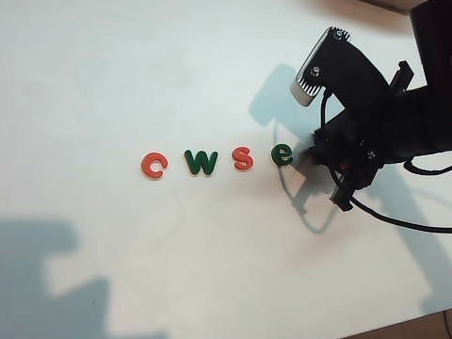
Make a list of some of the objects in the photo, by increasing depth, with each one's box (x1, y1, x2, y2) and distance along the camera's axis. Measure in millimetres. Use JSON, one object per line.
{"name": "red letter c", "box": [141, 153, 168, 179], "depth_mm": 404}
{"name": "green letter w", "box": [184, 150, 218, 175], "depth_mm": 421}
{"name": "red letter s", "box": [232, 146, 254, 170], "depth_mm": 438}

